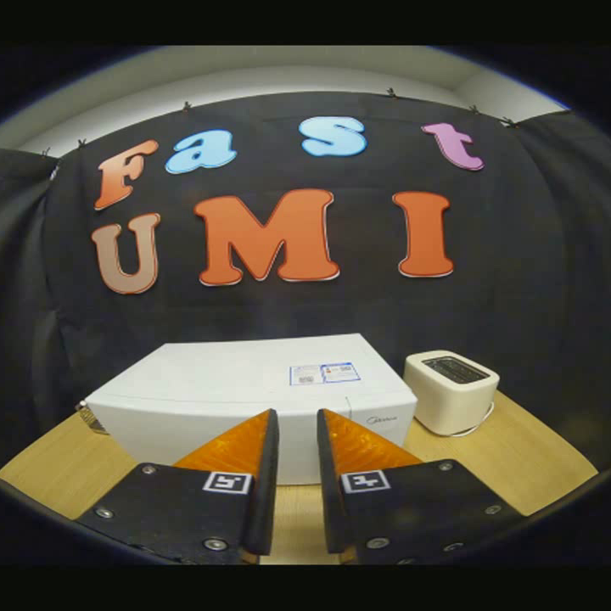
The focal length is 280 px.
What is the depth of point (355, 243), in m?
0.722
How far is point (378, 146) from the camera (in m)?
0.650
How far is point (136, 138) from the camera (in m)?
0.682
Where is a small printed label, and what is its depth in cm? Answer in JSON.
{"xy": [328, 372], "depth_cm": 38.2}
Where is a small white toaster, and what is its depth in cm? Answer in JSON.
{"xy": [451, 391], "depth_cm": 42.3}
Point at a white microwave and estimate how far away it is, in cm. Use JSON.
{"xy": [248, 391], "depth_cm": 33.9}
